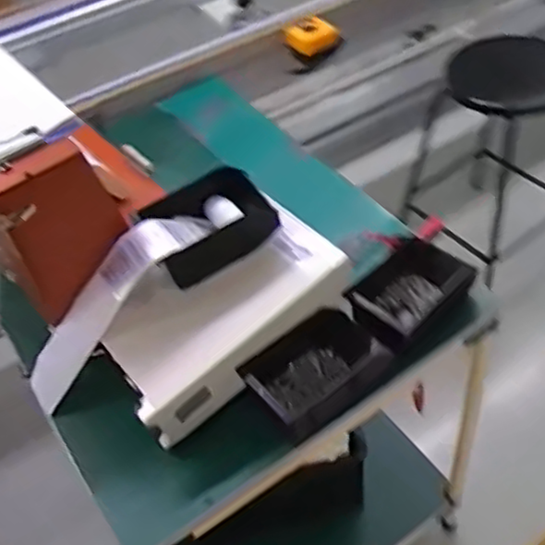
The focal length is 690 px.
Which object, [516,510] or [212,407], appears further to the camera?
[516,510]

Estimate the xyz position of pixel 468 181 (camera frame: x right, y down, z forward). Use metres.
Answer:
(0.594, -0.275, 2.081)

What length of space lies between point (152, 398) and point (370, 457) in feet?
2.22

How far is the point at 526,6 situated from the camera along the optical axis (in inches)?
96.96

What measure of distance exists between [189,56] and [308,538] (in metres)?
1.00

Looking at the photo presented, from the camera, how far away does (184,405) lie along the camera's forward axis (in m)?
0.82

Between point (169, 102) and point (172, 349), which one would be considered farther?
point (169, 102)

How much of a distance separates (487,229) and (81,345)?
4.118 ft

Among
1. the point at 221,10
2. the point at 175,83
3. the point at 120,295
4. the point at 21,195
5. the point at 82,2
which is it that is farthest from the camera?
the point at 221,10

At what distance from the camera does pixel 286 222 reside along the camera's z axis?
906 mm

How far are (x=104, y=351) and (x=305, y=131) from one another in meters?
1.09

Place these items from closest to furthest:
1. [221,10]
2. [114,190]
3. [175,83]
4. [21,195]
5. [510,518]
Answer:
[21,195]
[114,190]
[175,83]
[221,10]
[510,518]

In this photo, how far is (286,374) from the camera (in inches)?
35.67

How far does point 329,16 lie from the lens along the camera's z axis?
1524 millimetres

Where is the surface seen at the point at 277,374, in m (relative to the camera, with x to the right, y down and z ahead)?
(0.007, 0.133, 0.899)

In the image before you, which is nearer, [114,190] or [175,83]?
[114,190]

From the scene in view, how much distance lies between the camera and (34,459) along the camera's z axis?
1.62 metres

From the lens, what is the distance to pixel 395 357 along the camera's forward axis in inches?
35.22

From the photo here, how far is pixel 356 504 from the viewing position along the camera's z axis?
1.40 meters

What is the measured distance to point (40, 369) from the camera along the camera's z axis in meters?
0.91

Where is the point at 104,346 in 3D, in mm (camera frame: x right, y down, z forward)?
(-213, 95, 881)

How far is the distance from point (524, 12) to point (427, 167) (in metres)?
0.95

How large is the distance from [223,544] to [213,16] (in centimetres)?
131.4
